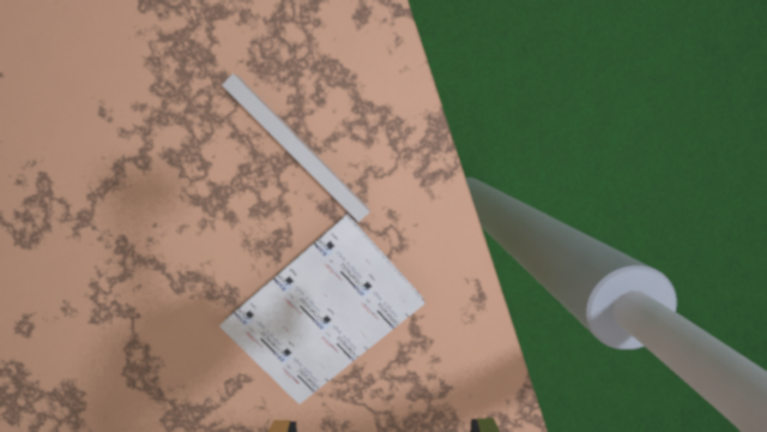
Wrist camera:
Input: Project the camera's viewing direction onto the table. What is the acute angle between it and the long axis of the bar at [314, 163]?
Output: 43 deg
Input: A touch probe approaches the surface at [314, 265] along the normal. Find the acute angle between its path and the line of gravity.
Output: 0 deg
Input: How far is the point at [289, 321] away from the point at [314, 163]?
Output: 0.16 m
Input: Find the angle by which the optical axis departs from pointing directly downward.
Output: 11 deg
